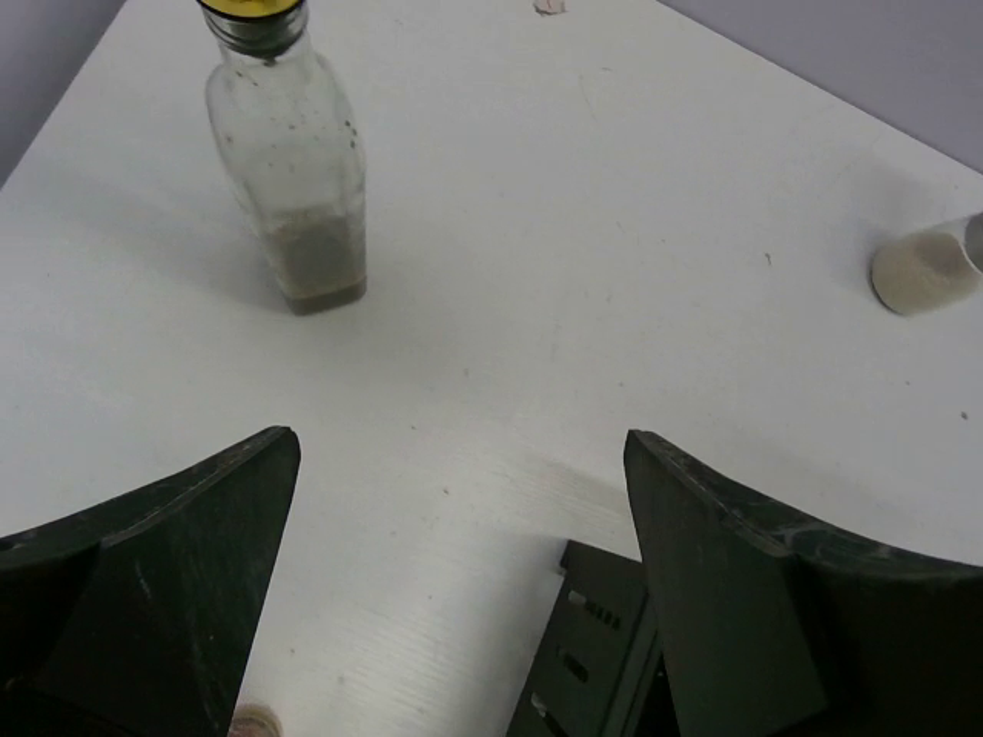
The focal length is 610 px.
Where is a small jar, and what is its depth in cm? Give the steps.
Pixel: (287, 142)
Edges: (224, 166), (357, 128)
Span in the image = √((357 - 224)² + (166 - 128)²) = 138 px
True span ≈ 5.2 cm
Depth = focal length · true span / span in the image = 610 · 5.2 / 138 = 23.0 cm
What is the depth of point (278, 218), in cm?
25.0
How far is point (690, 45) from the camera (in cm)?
49.6
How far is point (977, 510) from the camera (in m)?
0.470
